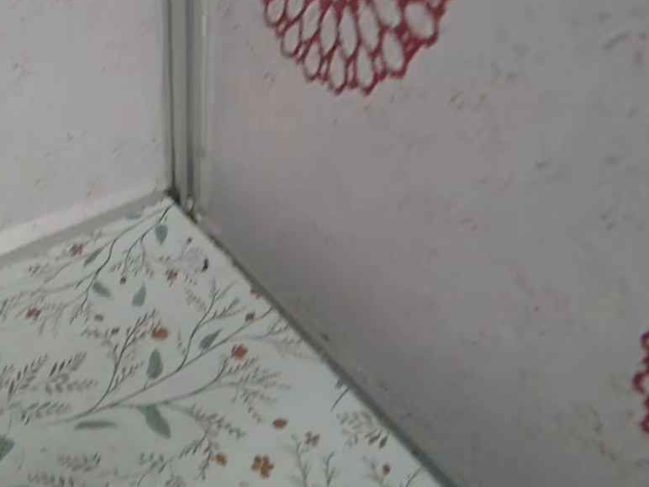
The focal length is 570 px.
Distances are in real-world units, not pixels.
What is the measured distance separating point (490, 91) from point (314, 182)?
0.590 ft

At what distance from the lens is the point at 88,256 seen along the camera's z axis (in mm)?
555

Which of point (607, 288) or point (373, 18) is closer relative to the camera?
point (607, 288)

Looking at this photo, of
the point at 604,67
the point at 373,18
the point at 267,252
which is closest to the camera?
the point at 604,67

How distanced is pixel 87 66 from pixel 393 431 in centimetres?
42.7

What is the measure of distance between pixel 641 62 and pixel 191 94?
40.0cm

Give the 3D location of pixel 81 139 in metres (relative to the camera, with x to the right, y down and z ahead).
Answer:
(-0.258, -0.110, 0.581)

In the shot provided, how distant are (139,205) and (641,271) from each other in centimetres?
47.3

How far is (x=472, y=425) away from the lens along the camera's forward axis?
49.0 centimetres

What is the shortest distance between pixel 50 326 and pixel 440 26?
0.373m

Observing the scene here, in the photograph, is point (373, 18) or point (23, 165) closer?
point (373, 18)

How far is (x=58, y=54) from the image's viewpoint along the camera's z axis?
520mm

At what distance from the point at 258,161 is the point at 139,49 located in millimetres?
166

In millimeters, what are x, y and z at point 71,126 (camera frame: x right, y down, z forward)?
(-264, -120, 567)

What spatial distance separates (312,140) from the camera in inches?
20.77

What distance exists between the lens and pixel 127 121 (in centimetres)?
61.5

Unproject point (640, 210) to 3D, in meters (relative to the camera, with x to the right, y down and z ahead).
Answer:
(0.150, -0.011, 0.360)

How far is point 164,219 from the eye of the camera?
2.015ft

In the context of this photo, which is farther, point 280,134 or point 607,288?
point 280,134

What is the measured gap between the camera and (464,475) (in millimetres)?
511

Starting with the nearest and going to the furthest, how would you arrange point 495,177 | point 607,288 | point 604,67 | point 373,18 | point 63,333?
point 604,67 → point 607,288 → point 495,177 → point 373,18 → point 63,333

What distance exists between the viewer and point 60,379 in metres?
0.439

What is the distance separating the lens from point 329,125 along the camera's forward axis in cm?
50.7
